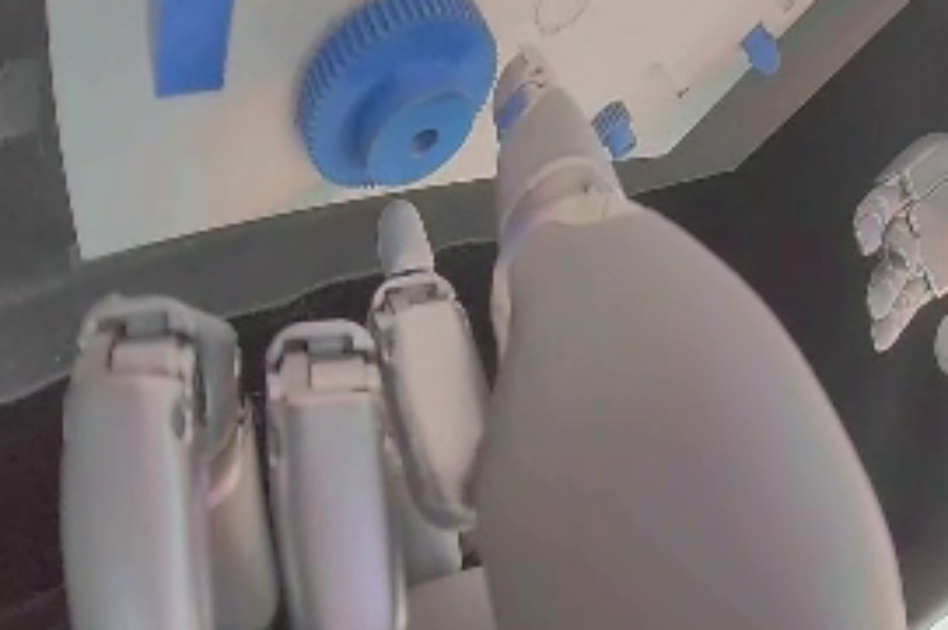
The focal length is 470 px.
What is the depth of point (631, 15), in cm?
18.6
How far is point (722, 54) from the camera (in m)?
0.282
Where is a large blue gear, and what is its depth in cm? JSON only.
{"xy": [397, 89], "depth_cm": 11.5}
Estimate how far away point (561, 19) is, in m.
0.161
